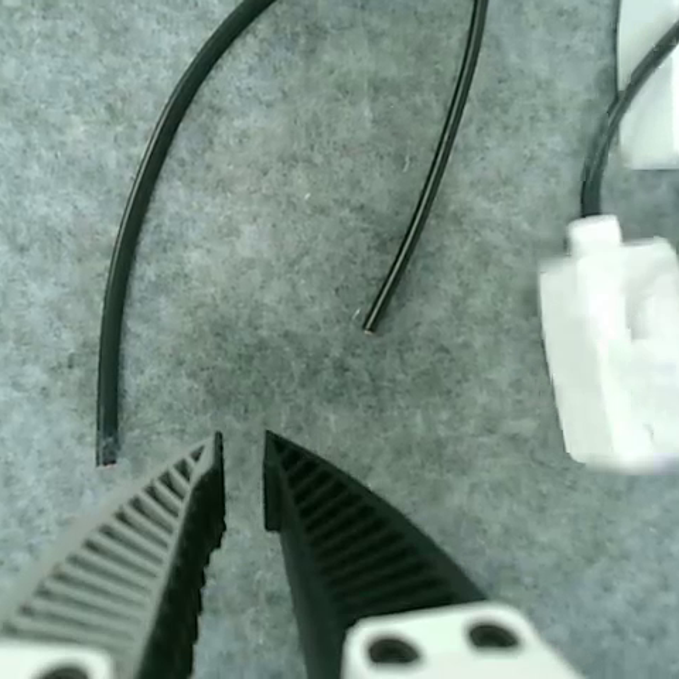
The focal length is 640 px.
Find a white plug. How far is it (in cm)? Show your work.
Pixel: (628, 328)
Edge pixels: (598, 466), (657, 239)
Span in pixels = sqrt((657 - 598)**2 + (466 - 239)**2) = 235 px
Actual span ~ 5.5 cm
Depth = focal length * actual span / span in pixels = 640 * 5.5 / 235 = 15.0 cm
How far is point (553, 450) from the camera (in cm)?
16.3
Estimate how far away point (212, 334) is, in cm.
15.0
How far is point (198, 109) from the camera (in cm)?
14.9
